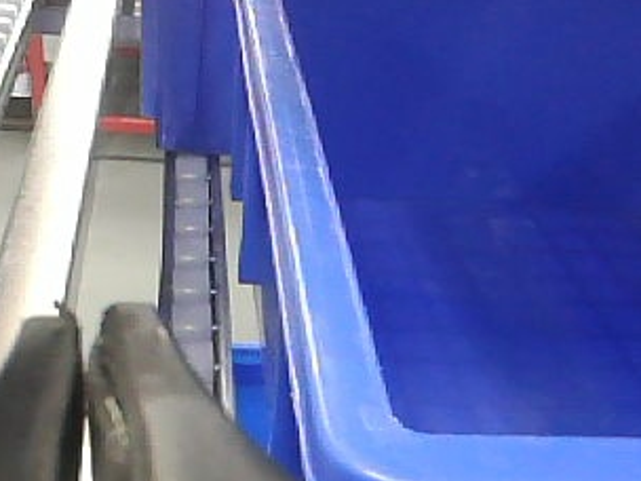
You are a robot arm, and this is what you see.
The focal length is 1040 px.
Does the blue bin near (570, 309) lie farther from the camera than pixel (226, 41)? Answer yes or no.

no

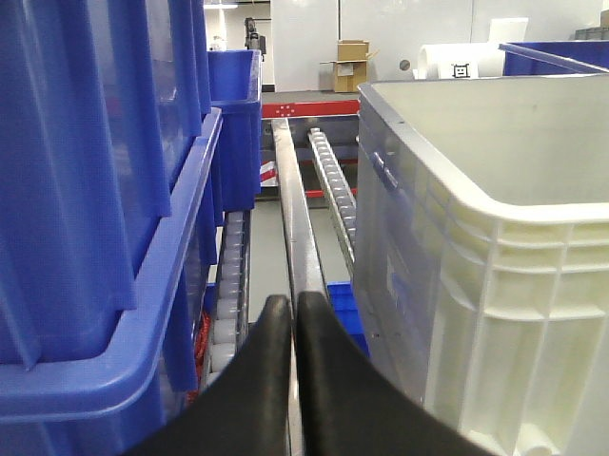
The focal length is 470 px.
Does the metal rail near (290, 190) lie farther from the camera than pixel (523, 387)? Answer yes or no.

yes

